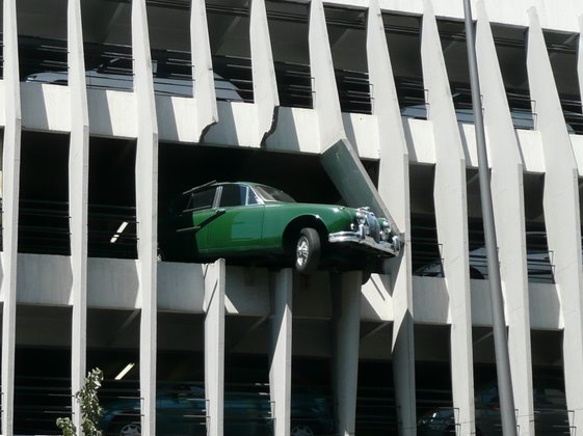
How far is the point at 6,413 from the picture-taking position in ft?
69.8

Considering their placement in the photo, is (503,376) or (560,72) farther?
(560,72)

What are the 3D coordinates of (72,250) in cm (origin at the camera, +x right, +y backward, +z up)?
(-378, -2239, -56)

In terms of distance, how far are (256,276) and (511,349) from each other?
5212 millimetres

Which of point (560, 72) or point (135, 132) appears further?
point (560, 72)

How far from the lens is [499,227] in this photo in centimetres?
2582

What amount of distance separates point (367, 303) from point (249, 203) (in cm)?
320

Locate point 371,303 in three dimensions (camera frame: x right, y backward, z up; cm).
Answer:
(149, -2450, -160)

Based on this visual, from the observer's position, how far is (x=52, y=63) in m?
24.9

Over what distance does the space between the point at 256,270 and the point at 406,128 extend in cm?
473

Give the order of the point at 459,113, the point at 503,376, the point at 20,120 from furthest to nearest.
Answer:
the point at 459,113 > the point at 20,120 > the point at 503,376

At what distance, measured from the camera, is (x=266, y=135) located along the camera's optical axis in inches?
949

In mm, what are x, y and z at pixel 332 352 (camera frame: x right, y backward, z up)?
(757, -24421, -2514)

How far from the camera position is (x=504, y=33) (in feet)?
91.8

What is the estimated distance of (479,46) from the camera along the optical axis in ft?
88.8

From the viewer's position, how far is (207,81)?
23924mm

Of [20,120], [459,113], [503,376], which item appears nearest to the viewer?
[503,376]

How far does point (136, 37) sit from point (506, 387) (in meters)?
11.8

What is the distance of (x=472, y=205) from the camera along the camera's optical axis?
27.6 metres

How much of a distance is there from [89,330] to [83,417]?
6784 millimetres

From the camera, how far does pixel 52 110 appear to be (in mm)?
23645

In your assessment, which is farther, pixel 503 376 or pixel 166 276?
pixel 166 276

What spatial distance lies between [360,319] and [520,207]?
4012mm
